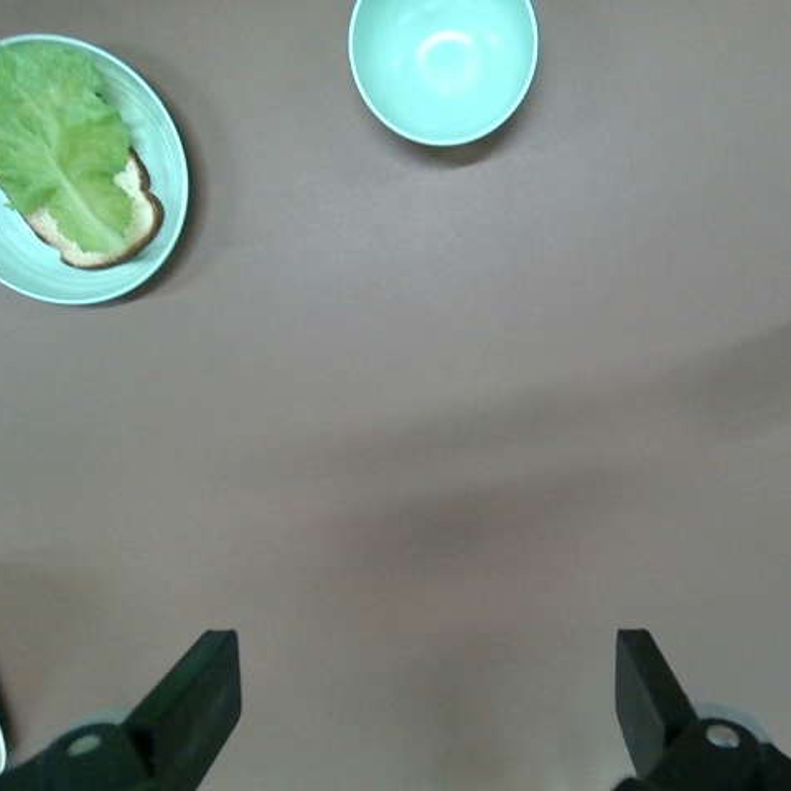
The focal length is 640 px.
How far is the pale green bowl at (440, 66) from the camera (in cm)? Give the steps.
Physical span ~ 13.0 cm
Edge pixels: (353, 73), (533, 73)
Span in the image = 533 - 353 = 180 px
Distance from the camera = focal length * physical span / span in the image = 640 * 13.0 / 180 = 46.2 cm
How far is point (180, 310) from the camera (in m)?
0.532
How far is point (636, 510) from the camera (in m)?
0.569
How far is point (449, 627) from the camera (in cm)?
59.1
